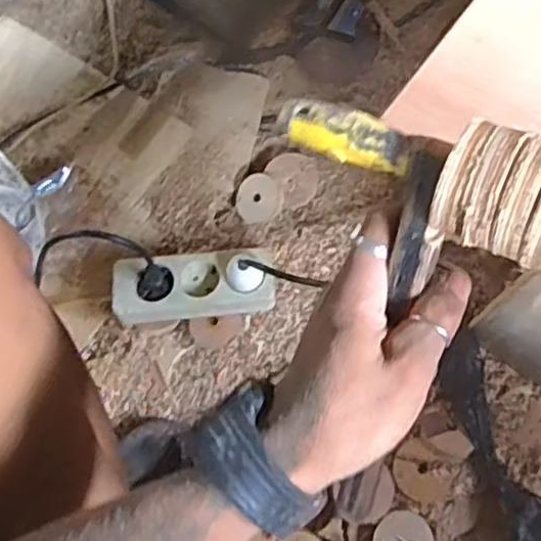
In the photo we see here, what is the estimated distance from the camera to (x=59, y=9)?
885mm

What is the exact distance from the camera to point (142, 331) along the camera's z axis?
0.733m

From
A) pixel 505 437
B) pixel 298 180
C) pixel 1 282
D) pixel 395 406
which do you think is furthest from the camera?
pixel 298 180

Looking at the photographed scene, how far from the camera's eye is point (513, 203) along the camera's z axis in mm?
257

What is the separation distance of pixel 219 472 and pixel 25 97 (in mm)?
692

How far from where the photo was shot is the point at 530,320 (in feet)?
1.649

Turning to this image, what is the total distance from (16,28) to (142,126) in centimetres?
24.3

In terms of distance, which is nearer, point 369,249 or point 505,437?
point 369,249

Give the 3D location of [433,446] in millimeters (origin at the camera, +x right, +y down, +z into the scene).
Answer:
(153, 159, 641)

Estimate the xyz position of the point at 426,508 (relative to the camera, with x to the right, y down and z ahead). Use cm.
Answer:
(14.5, 21.2, 63.8)

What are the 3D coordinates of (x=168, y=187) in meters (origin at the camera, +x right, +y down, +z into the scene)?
(-0.114, -0.098, 0.778)

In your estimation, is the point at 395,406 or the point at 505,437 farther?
the point at 505,437

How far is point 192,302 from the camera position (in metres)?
0.693

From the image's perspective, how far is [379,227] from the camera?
31.3 centimetres

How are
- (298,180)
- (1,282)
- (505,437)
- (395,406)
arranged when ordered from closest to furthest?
(395,406), (1,282), (505,437), (298,180)

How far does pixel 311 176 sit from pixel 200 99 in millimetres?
180

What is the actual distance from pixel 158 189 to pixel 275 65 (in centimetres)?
21.2

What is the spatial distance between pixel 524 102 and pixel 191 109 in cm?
48.6

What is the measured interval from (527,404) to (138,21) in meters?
0.655

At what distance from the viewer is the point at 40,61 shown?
855mm

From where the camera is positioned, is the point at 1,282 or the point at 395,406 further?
the point at 1,282

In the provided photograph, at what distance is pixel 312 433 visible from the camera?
299 mm

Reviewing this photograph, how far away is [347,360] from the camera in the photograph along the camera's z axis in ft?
0.972
